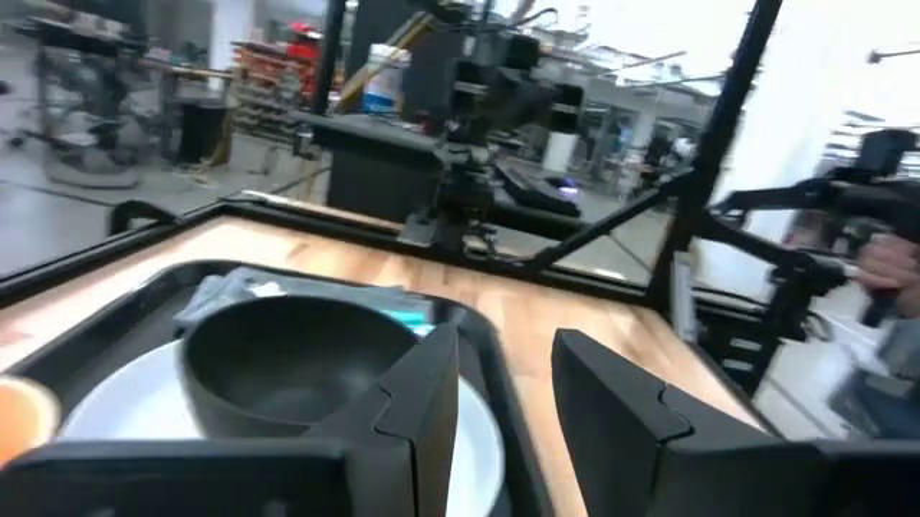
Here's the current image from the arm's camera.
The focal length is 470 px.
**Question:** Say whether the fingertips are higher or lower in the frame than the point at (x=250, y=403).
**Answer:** higher

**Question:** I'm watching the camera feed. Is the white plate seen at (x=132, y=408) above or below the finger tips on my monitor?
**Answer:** below

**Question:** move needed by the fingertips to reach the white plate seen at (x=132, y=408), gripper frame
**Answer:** 192 mm to the left, 106 mm down, 113 mm forward

